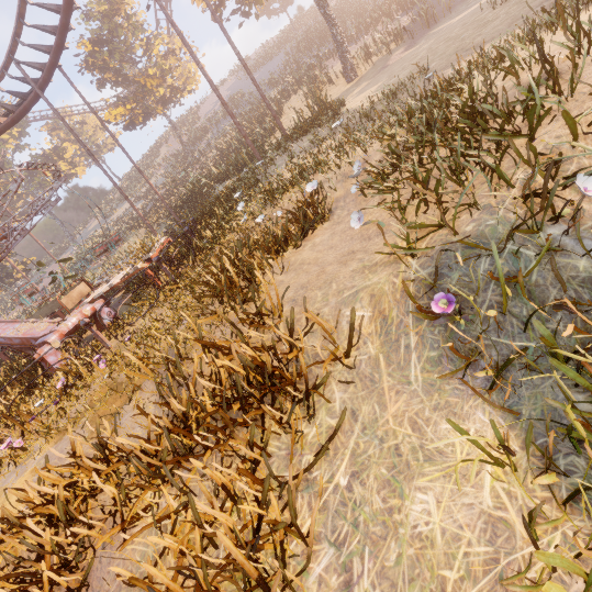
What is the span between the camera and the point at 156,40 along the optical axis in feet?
114

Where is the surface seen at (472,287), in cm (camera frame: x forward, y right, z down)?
(223, 109, -6)

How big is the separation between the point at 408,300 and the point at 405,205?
3.95 feet

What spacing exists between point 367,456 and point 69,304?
9325 mm

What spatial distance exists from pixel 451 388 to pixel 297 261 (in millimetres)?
2907

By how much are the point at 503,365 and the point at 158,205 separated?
34.7 m

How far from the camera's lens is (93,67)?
3140 cm

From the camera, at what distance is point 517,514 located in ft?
4.94

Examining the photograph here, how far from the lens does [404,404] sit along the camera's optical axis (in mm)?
2251

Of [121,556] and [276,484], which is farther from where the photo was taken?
[121,556]

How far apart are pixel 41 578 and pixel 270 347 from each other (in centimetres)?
219

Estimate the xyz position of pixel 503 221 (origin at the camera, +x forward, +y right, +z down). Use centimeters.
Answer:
(224, 129, -47)

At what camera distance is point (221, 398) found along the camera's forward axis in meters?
2.90

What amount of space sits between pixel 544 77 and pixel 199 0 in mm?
23652

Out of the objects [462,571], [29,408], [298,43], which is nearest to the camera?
[462,571]

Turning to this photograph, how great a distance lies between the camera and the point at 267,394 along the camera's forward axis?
2.84 m

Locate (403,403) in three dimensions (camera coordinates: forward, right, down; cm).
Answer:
(226, 67, 67)

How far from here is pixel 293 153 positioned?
10521 mm

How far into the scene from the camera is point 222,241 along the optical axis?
27.7 feet

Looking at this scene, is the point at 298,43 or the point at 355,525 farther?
the point at 298,43

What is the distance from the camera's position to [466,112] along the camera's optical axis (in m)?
3.62

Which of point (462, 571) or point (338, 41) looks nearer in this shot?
point (462, 571)

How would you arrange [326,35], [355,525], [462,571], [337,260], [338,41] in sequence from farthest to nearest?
[326,35] > [338,41] > [337,260] > [355,525] > [462,571]
